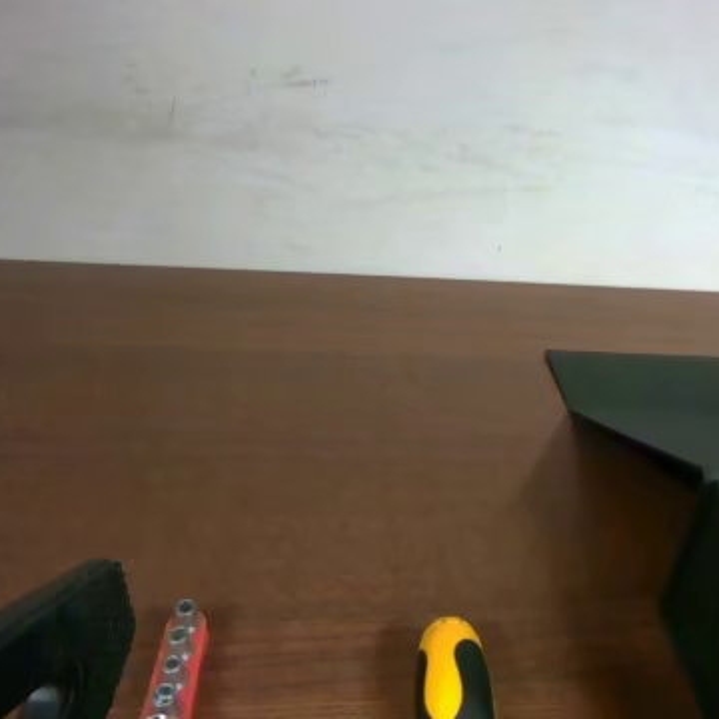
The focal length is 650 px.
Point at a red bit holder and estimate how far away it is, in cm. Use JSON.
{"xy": [184, 648], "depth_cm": 25.3}
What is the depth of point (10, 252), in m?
0.581
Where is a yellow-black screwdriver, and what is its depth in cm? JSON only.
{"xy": [454, 682], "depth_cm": 23.5}
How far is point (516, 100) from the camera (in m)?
0.564
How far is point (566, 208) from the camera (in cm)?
61.8
